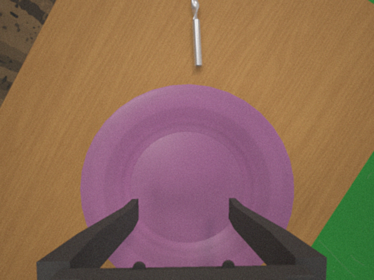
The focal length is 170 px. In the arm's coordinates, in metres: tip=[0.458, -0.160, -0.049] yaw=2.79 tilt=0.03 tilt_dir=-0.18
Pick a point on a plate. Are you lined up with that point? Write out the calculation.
Plate: pixel (186, 175)
Where the gripper would land: (184, 194)
Error right in the picture ≈ 0.003 m
Error up in the picture ≈ 0.019 m
Picture right, in the arm's axes = (cos(yaw), sin(yaw)) = (cos(2.79), sin(2.79)) = (-0.939, 0.344)
Picture up, in the arm's axes = (-sin(yaw), cos(yaw)) = (-0.344, -0.939)
Move = error right × picture right + error up × picture up = 0.003 × (-0.939, 0.344) + 0.019 × (-0.344, -0.939) = (-0.009, -0.017) m
Goal = tip + move = (0.458, -0.160) + (-0.009, -0.017) = (0.449, -0.177) m
Distance to move = √((-0.009)² + (-0.017)²) = 0.019 m
Lined up (within 0.02 m)? 0.019 < 0.02, so yes
